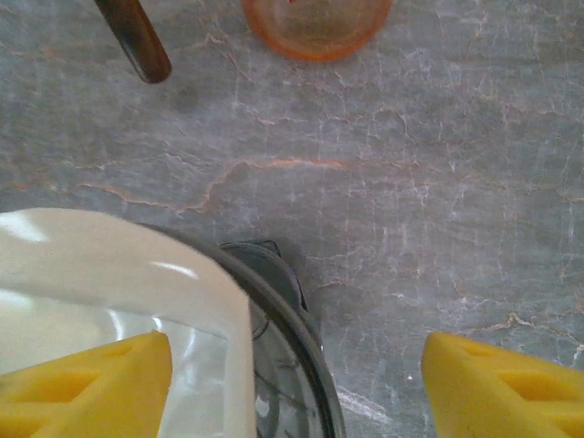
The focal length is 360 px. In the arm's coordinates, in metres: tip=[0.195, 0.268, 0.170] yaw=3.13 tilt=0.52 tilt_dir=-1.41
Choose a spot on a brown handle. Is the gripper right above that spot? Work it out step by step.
Brown handle: pixel (129, 22)
Where the gripper would land: (317, 278)
Gap right in the image ≈ -0.099 m
Gap up in the image ≈ 0.145 m
Image right, in the arm's axes = (cos(yaw), sin(yaw)) = (cos(3.13), sin(3.13)) = (-1.000, 0.012)
Image up, in the arm's axes = (-sin(yaw), cos(yaw)) = (-0.012, -1.000)
Move = gap right · image right + gap up · image up = -0.099 · (-1.000, 0.012) + 0.145 · (-0.012, -1.000) = (0.097, -0.146) m
Target = tip + move = (0.195, 0.268) + (0.097, -0.146) = (0.292, 0.122) m
Distance to move = √(0.097² + (-0.146)²) = 0.175 m
Lined up (within 0.02 m)? 0.175 ≥ 0.02, so no
